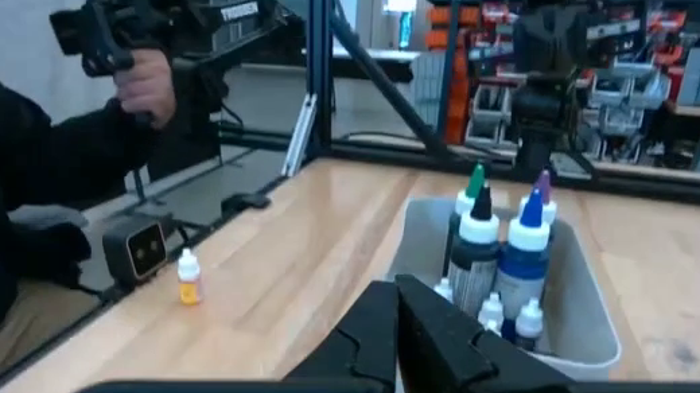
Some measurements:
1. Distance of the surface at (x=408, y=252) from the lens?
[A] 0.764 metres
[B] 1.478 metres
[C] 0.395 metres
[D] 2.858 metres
C
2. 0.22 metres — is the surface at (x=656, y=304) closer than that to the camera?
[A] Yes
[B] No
B
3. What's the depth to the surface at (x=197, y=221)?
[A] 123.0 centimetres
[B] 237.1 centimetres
B
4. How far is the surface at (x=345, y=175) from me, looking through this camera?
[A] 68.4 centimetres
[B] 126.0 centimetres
A
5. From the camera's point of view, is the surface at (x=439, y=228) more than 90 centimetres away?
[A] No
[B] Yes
A
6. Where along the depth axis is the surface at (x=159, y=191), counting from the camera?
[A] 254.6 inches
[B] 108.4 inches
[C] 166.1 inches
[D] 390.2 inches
B
